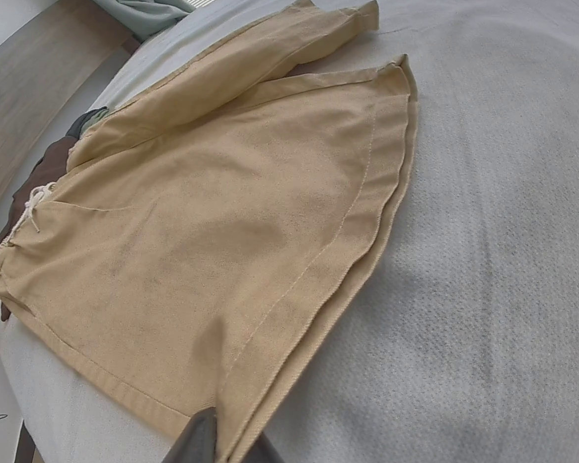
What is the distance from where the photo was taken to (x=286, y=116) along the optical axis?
0.176 m

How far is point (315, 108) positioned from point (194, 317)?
15.0cm

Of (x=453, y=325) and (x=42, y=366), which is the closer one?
(x=453, y=325)

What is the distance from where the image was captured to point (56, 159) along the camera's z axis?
15.94 inches

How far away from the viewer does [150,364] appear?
11.4 cm

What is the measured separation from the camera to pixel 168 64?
0.477 m

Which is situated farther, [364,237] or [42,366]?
[42,366]

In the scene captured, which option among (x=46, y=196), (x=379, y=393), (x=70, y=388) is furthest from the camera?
(x=46, y=196)

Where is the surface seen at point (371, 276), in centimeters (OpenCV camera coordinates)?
(3.4, 1.7, 10.6)

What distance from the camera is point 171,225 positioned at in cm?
16.4

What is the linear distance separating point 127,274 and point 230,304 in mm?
96

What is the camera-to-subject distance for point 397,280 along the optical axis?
0.103 m

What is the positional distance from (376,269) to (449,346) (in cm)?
4.1

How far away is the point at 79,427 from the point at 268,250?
0.189m

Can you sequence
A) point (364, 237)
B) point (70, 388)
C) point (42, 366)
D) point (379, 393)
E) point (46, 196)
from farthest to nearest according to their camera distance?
point (46, 196) → point (42, 366) → point (70, 388) → point (364, 237) → point (379, 393)

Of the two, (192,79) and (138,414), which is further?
(192,79)

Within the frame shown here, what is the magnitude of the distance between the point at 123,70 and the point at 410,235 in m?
1.199

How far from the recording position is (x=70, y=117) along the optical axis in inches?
30.59

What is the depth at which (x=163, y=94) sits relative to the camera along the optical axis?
0.675 ft

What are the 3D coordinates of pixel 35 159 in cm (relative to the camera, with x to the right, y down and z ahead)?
(-90.3, -32.2, 65.2)

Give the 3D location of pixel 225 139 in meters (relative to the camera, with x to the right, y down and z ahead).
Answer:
(-0.046, -0.071, 0.191)

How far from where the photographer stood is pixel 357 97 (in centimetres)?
16.4
